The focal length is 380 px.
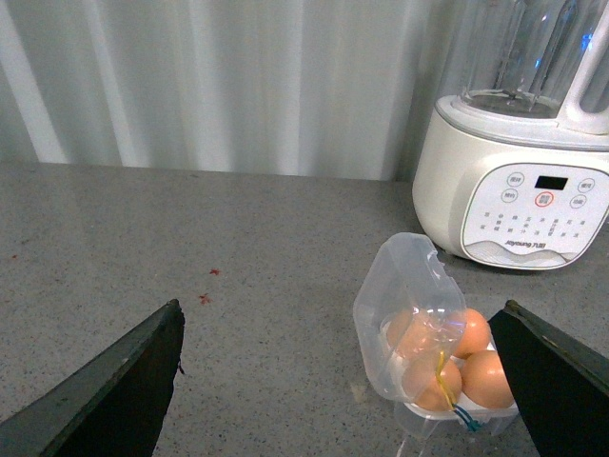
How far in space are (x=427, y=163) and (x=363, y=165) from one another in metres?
0.202

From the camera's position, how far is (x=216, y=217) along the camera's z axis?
0.570 m

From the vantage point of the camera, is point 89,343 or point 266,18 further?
point 266,18

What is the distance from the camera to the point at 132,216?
561 millimetres

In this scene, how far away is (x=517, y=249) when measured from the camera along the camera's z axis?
43.7 centimetres

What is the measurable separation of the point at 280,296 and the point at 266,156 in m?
0.338

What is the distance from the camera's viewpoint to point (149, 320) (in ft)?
0.289

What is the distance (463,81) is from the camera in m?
0.486

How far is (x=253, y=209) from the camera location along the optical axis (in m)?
0.595

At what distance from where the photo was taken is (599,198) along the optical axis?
0.396 m

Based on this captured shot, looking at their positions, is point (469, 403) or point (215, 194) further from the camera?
point (215, 194)

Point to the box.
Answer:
(404,305)

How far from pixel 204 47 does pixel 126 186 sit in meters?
0.266

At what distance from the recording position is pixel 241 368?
1.104ft

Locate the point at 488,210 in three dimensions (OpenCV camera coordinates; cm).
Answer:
(20.3, -2.6, 41.7)

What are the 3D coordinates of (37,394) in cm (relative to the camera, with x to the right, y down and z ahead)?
(-21.6, 13.0, 30.5)

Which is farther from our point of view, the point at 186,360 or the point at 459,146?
the point at 459,146

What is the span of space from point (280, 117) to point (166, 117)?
0.200 meters
